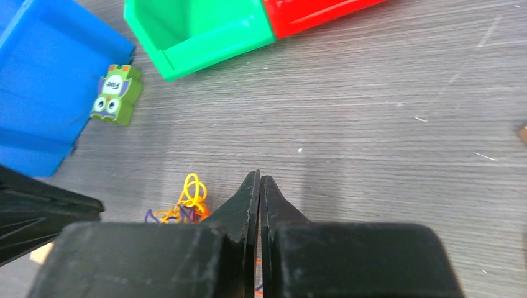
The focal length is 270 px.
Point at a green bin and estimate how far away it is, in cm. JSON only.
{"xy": [196, 25], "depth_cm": 31.1}
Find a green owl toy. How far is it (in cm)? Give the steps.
Position in the image: (119, 89)
Endpoints: (111, 121), (126, 65)
Size in the image = √((126 - 111)² + (121 - 65)²) = 58 px
Real size ≈ 6.9 cm
Depth = focal length · real size / size in the image = 270 · 6.9 / 58 = 32.1 cm
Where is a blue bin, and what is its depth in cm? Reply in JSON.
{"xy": [61, 46], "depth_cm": 27.9}
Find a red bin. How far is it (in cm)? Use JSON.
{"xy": [295, 15], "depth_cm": 21.9}
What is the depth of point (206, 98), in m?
0.284
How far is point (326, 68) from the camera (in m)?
0.240
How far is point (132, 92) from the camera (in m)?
0.313
